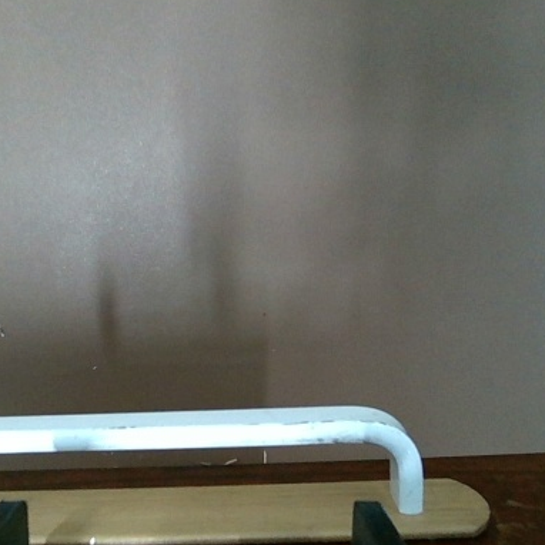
The TCP, moving up or down in the tool frame to center on the handle at (151,437), needs to go 0.022 m up.
Centering the tool tip on the handle at (151,437) calls for a sideways translation of 0.012 m to the left.
To be level with the handle at (151,437), the gripper must still advance 0.005 m.
